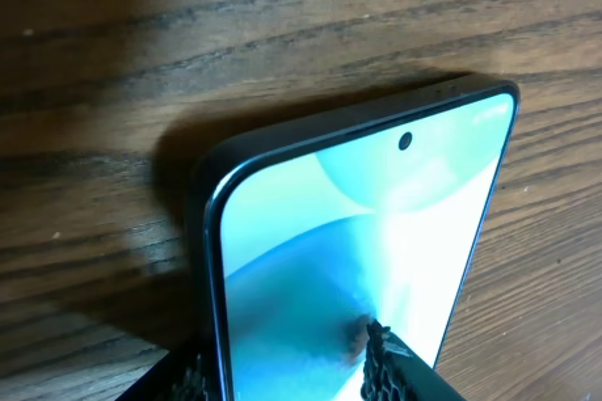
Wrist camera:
Operator: how to center the jaws on the phone at (340, 197)? left or right, up or down, how much
Robot: Aiming the tool tip at the phone at (340, 197) without moving forward requires 0.9 cm to the right and 3.8 cm up.
